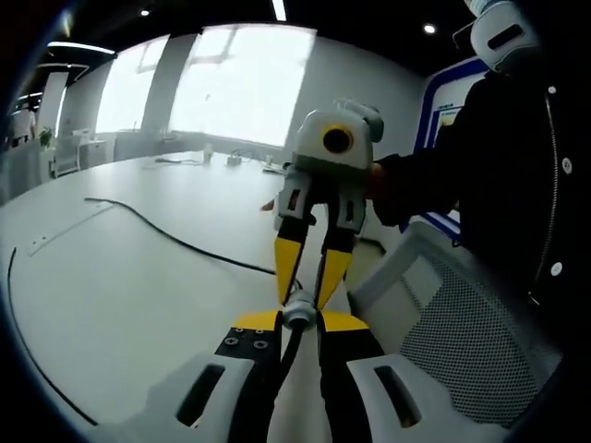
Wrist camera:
1. What depth would a depth sensor at the camera report for the spot at pixel <323, 161>? Use a full sentence.
The distance from the camera to the spot at pixel <323, 161> is 179mm.
2. Tell me the distance from the viewpoint to the spot at pixel <259, 172>. Use a full sentence.
From the lens, the spot at pixel <259, 172> is about 1222mm away.
3. So how far is the spot at pixel <162, 162> from the spot at pixel <169, 171>? Use a full sentence.
The distance of the spot at pixel <162, 162> from the spot at pixel <169, 171> is about 269mm.
